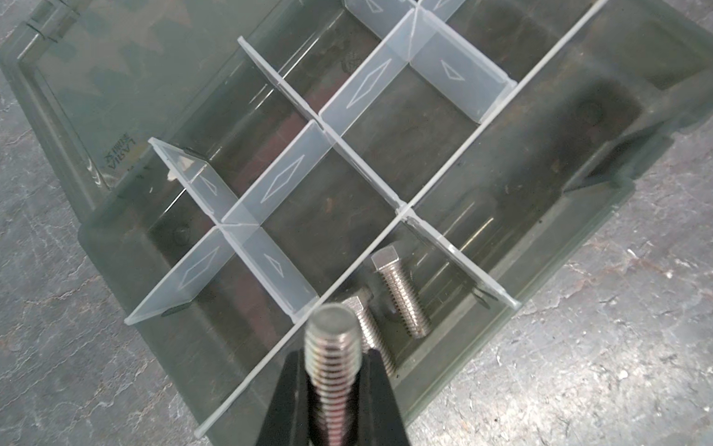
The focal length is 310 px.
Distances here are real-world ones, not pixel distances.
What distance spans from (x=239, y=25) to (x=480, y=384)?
0.921 feet

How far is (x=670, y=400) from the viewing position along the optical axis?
0.616 ft

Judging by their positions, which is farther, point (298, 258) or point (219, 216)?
point (298, 258)

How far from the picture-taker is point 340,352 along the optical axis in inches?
2.74

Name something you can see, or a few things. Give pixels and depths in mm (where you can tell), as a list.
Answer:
- silver screw (332, 334)
- smoky grey box (605, 83): 191 mm

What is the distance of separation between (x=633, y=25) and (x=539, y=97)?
0.161ft

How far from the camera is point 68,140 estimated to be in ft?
0.705

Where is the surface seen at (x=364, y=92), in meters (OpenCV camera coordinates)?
(0.005, -0.073, 0.180)

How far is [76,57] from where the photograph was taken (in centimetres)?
23.5

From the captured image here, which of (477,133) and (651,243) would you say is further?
(651,243)

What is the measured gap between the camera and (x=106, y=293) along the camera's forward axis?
22.8 cm

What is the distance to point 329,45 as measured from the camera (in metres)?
0.211

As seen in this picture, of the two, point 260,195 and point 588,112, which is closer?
point 260,195

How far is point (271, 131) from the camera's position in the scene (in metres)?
0.213

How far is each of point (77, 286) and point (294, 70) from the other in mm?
228

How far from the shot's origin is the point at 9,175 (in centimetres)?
24.2

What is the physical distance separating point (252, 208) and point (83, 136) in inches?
6.79

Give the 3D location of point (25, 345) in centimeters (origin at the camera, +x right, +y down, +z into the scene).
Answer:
(-25.9, 8.9, 23.3)
